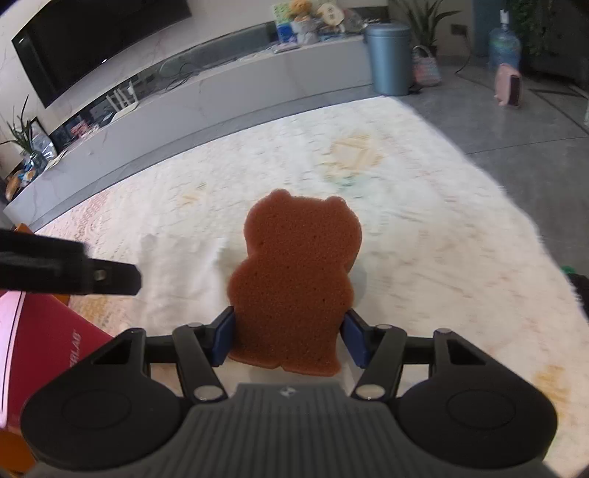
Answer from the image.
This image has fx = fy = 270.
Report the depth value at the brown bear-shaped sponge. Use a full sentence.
The brown bear-shaped sponge is at a depth of 12.1 cm.
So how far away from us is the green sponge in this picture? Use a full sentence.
I can't answer that: there isn't a green sponge in the photo.
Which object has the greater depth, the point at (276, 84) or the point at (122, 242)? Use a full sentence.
Between the point at (122, 242) and the point at (276, 84), the one that lies farther from the camera is the point at (276, 84).
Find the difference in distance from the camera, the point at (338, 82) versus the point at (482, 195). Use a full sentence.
Along the optical axis, the point at (338, 82) is offset behind the point at (482, 195) by 115.6 cm.
